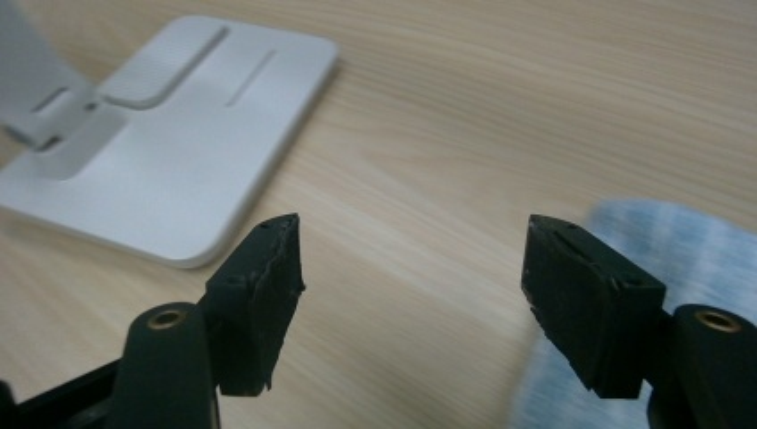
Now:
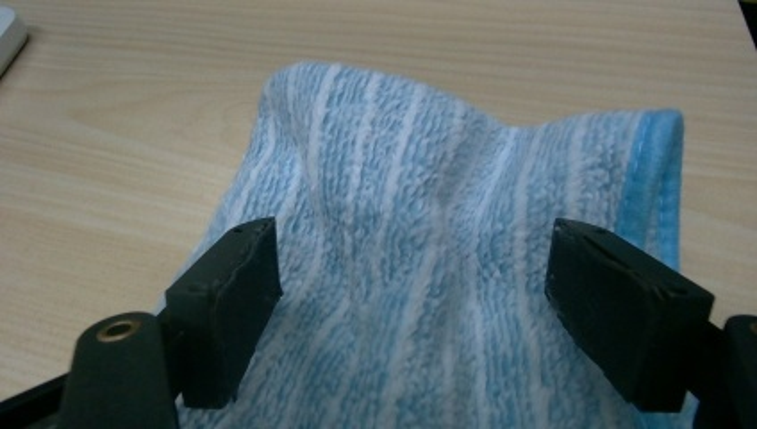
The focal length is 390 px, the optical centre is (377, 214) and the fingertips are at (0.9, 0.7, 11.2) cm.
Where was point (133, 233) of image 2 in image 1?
[434, 293]
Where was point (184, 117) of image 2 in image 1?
[470, 186]
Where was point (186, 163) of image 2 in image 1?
[478, 236]
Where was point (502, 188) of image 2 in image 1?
out of view
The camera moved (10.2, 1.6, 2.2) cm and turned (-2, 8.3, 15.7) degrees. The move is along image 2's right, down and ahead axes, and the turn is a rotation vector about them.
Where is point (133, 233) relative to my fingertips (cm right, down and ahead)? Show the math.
Match in image 1: (434, 293)
Lens distortion: small
With the camera's turn undone = (434, 293) rotated by (2, -8.3, -15.7) degrees = (395, 268)
Disparity in x = 395 - 133 = 262 px
Pixels from centre = 395 - 377 = 18 px
Depth = (focal length · move right - pixels from centre · move ahead) / disparity = (390 · 10.2 - 18 · 2.2) / 262 = (3978 - 39.6) / 262 = 3938.4 / 262 = 15.0 cm
Right of the camera = (x - centre x) · depth / focal length = (133 - 377) · 15.0 / 390 = -9.4 cm
Down from the camera = (y - centre y) · depth / focal length = (233 - 214) · 15.0 / 390 = 0.7 cm
From the fingertips = (right, down, depth) - fingertips = (-9.4, 0.7, 15.0) - (0.9, 0.7, 11.2) = (-10.3, 0.0, 3.8) cm
If I closed now, would that point be between the fingertips? no
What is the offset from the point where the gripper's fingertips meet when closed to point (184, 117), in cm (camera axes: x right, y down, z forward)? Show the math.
Match in image 1: (470, 186)
Lens distortion: small
With the camera's turn undone = (470, 186) rotated by (2, -8.3, -15.7) degrees = (400, 157)
Disparity in x = 400 - 184 = 216 px
Pixels from centre = 400 - 377 = 23 px
Depth = (focal length · move right - pixels from centre · move ahead) / disparity = (390 · 10.2 - 23 · 2.2) / 216 = (3978 - 50.6) / 216 = 3927.4 / 216 = 18.2 cm
Right of the camera = (x - centre x) · depth / focal length = (184 - 377) · 18.2 / 390 = -9.0 cm
Down from the camera = (y - centre y) · depth / focal length = (117 - 214) · 18.2 / 390 = -4.5 cm
From the fingertips = (right, down, depth) - fingertips = (-9.0, -4.5, 18.2) - (0.9, 0.7, 11.2) = (-9.9, -5.2, 7.0) cm
If I closed now, would that point be between the fingertips? no
